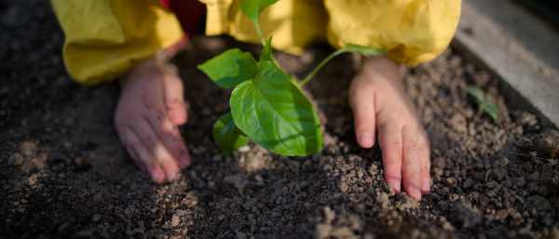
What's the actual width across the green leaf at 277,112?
The span of the green leaf at 277,112 from edge to edge is 46 mm.
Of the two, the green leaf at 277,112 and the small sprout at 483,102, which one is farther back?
Between the small sprout at 483,102 and the green leaf at 277,112, the one that lies farther from the camera is the small sprout.
